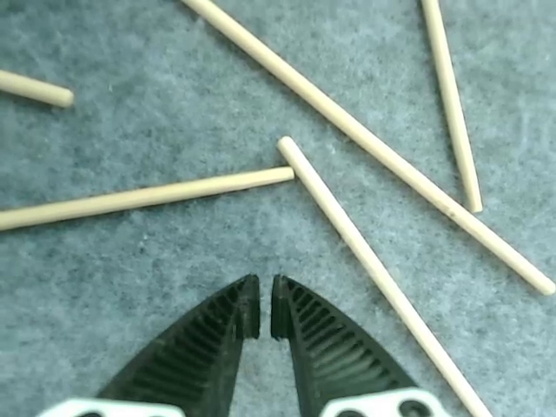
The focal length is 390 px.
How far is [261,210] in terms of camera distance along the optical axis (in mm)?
134

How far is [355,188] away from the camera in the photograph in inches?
5.47

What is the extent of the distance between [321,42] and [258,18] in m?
0.02

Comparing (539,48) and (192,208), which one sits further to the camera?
(539,48)

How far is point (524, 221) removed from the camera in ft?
0.49

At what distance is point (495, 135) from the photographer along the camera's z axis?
0.486 feet

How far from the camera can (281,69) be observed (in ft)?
0.43

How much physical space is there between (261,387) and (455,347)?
72 mm

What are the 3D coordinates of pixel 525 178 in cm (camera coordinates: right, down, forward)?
(9.0, -1.2, 15.0)

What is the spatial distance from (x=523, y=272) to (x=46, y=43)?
7.17 inches

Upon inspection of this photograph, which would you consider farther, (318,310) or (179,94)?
(179,94)

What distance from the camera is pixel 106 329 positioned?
12.6 cm

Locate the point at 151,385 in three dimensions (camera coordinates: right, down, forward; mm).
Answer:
(-28, 36, 80)

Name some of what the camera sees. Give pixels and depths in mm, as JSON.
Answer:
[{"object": "mat among loose chopsticks", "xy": [323, 269], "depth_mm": 137}]

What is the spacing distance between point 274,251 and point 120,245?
50 millimetres

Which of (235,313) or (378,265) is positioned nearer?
(235,313)

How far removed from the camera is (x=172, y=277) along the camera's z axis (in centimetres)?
12.9

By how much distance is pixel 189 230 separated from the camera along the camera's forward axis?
130 millimetres
